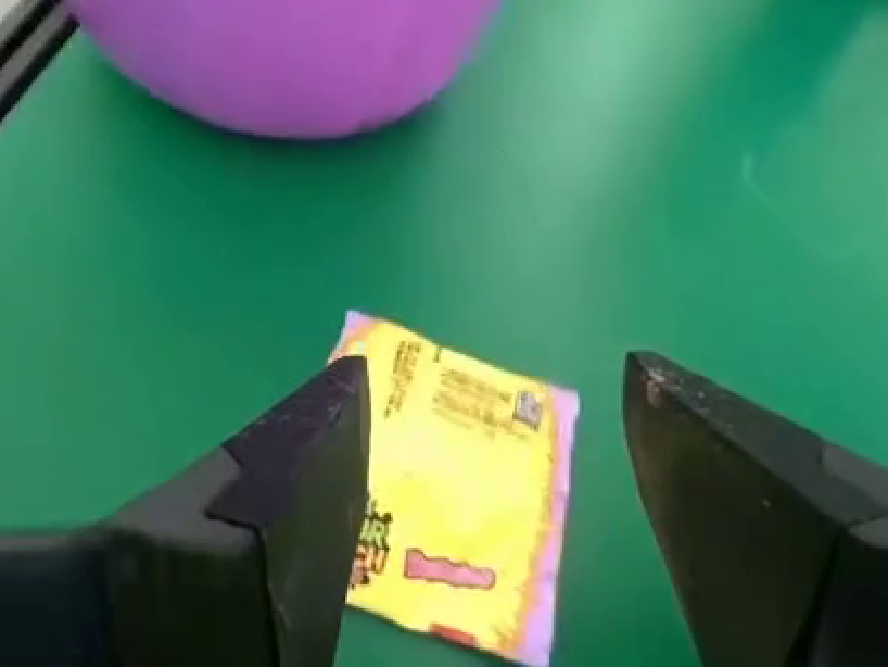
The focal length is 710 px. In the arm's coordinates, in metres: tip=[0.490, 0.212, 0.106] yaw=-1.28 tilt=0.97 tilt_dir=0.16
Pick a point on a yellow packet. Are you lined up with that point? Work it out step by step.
Yellow packet: at (454, 476)
Going straight down, the gripper lands at: (397, 546)
Error right in the image ≈ 0.016 m
Error up in the image ≈ 0.019 m
Image right, in the arm's axes = (cos(yaw), sin(yaw)) = (cos(-1.28), sin(-1.28)) = (0.287, -0.958)
Image up, in the arm's axes = (-sin(yaw), cos(yaw)) = (0.958, 0.287)
Move = error right × image right + error up × image up = 0.016 × (0.287, -0.958) + 0.019 × (0.958, 0.287) = (0.023, -0.010) m
Target = tip + move = (0.490, 0.212) + (0.023, -0.010) = (0.513, 0.202) m
Distance to move = √(0.023² + (-0.010)²) = 0.025 m
Lined up (within 0.02 m)? 0.025 ≥ 0.02, so no
